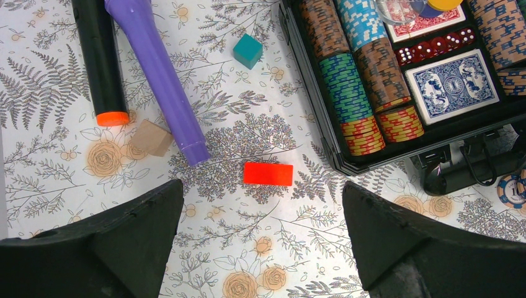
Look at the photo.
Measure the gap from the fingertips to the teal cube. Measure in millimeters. 204
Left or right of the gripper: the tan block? left
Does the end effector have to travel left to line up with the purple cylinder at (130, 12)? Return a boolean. True
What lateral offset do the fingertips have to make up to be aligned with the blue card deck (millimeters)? 212 to the right
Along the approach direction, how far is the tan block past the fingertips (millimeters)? 112
